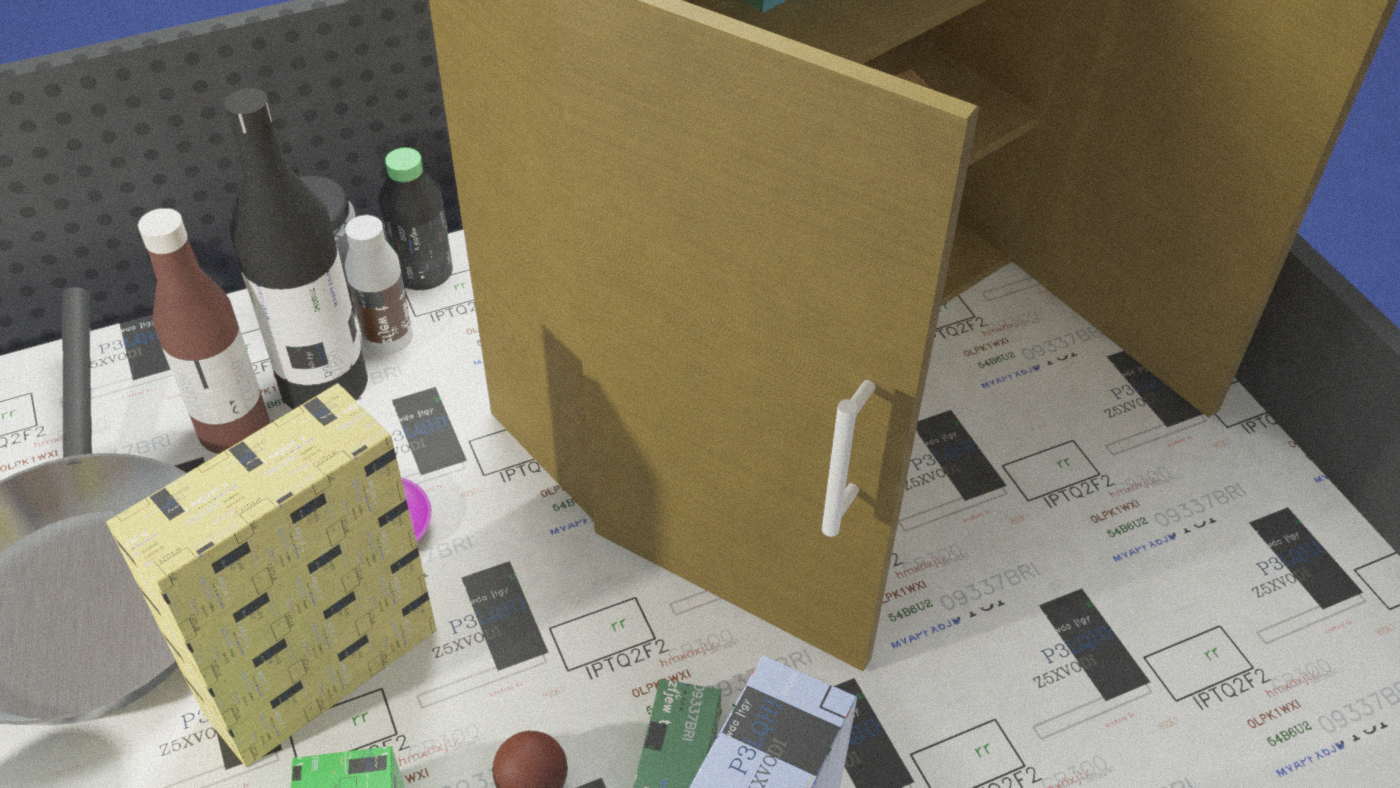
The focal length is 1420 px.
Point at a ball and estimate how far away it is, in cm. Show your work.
Pixel: (530, 762)
Endpoints: (494, 759), (566, 759)
Apparent size = 566 - 494 = 72 px
Physical size ≈ 4.8 cm
Depth = focal length × physical size / apparent size = 1420 × 4.8 / 72 = 94.7 cm
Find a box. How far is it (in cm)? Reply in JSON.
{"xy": [283, 570], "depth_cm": 90.5}
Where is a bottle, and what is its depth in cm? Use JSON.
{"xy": [377, 288], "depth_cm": 120.7}
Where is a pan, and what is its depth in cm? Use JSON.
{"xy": [75, 567], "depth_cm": 110.7}
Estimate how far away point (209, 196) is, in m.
1.332
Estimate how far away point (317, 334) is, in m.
1.151
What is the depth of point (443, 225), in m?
1.290
